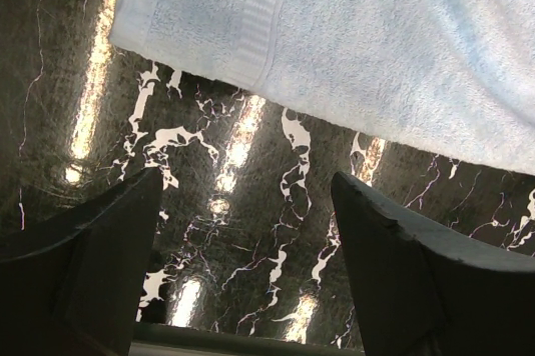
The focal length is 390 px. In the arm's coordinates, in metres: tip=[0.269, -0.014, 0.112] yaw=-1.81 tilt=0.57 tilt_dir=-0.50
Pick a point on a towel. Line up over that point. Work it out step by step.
Towel: pixel (401, 14)
Where the gripper would land: (221, 110)
Offset right in the picture: about 0.106 m
Offset up in the picture: about 0.060 m
Picture right, in the arm's axes = (cos(yaw), sin(yaw)) = (cos(-1.81), sin(-1.81)) = (-0.237, -0.972)
Picture up, in the arm's axes = (-sin(yaw), cos(yaw)) = (0.972, -0.237)
Move = offset right * picture right + offset up * picture up = 0.106 * (-0.237, -0.972) + 0.060 * (0.972, -0.237) = (0.033, -0.117) m
New position = tip + move = (0.269, -0.014) + (0.033, -0.117) = (0.302, -0.131) m
Length of the move = sqrt(0.033^2 + (-0.117)^2) = 0.122 m
Lined up to begin with (within 0.02 m)? 0.122 >= 0.02, so no
